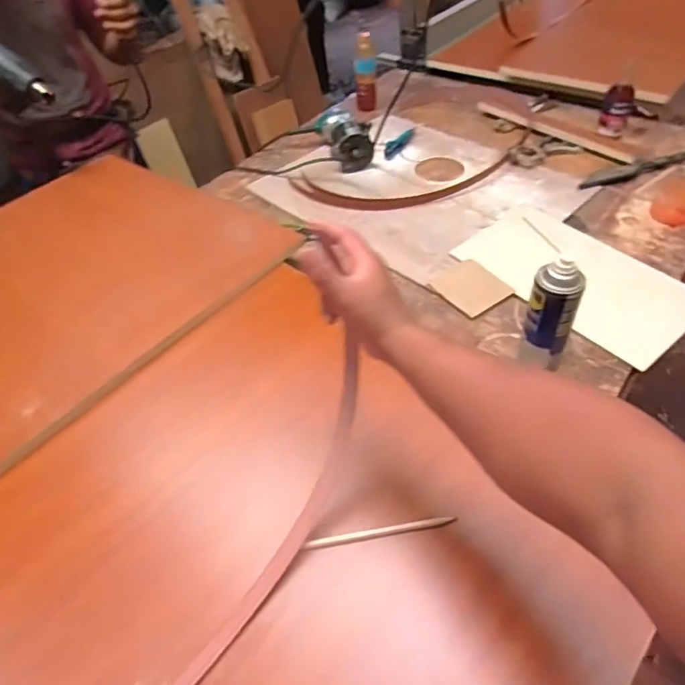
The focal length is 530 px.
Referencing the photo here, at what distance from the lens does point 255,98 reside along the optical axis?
219.8cm

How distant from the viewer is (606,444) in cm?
33.1

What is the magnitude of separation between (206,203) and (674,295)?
2.857ft

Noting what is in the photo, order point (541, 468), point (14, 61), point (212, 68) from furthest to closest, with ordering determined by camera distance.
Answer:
1. point (212, 68)
2. point (14, 61)
3. point (541, 468)

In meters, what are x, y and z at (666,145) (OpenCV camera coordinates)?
(0.733, -0.446, 1.203)

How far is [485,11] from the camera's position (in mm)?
1538

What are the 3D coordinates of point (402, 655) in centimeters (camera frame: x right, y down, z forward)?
(5.9, 30.8, 52.3)

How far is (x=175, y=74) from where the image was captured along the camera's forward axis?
2.10 meters

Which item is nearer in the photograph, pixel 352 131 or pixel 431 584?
pixel 431 584

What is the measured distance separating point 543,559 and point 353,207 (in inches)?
32.03

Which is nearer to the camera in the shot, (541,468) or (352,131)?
(541,468)

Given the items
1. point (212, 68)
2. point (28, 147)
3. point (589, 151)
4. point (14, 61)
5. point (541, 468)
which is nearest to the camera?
point (541, 468)

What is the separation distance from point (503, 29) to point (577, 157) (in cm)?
60.9

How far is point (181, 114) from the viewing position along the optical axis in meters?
2.22

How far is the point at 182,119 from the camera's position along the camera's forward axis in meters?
2.24

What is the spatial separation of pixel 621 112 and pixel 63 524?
1325 mm

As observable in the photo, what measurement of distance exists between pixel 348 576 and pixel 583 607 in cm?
23.2

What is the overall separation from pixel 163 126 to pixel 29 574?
185.8 centimetres

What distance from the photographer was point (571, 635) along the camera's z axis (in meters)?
0.51

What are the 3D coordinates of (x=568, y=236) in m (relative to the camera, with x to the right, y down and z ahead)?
(0.416, -0.195, 0.982)

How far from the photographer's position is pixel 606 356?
2.598ft

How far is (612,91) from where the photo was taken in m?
1.18
